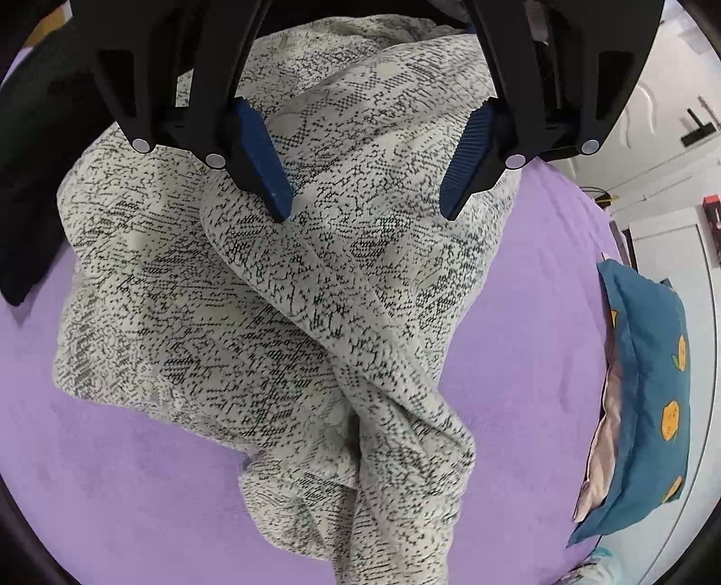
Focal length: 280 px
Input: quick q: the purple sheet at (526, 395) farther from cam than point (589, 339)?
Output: No.
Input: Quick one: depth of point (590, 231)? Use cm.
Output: 38.8 centimeters.
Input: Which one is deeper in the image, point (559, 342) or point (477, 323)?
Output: Point (559, 342).
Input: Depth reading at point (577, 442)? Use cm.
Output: 29.5 centimeters.
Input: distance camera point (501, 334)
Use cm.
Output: 24.9 centimeters.
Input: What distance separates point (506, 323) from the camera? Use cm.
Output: 25.3 centimeters.
